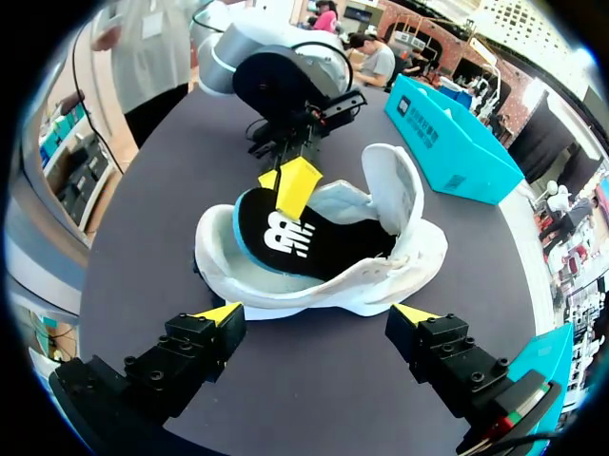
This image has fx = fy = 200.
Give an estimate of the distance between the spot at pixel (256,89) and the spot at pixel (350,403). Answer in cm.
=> The distance is about 33.5 cm.
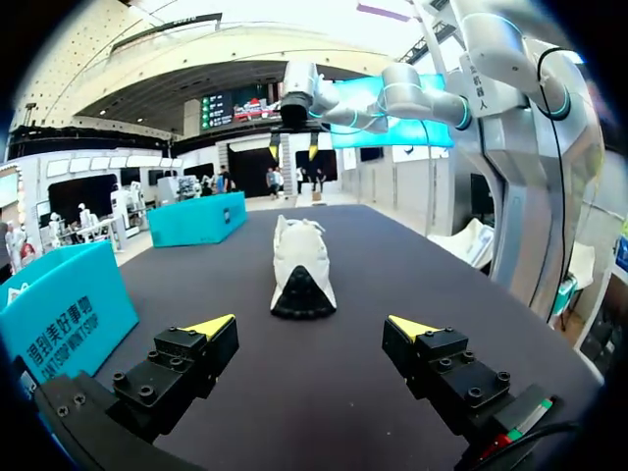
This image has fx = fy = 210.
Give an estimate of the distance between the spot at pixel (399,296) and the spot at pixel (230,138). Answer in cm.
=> The distance is about 745.2 cm.
